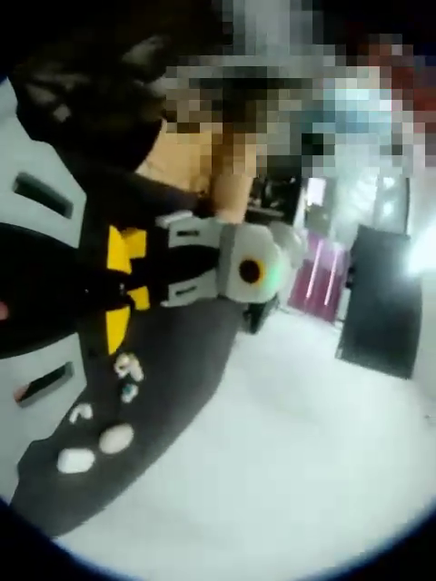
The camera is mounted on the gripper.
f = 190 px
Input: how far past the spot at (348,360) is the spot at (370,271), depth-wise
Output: It's 0.103 m deeper.
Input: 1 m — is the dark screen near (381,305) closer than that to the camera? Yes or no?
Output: yes
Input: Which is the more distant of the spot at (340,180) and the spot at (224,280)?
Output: The spot at (340,180) is more distant.
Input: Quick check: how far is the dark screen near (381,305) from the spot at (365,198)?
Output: approx 2.235 m
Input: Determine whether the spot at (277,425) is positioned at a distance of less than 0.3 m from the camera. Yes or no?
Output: no
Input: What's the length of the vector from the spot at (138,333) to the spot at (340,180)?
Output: Approximately 2.788 m.
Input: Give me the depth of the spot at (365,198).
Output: 1.769 m.
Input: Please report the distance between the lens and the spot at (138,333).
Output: It's roughly 0.214 m from the lens.
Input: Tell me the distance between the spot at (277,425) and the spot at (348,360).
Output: Around 0.396 m, point to point.
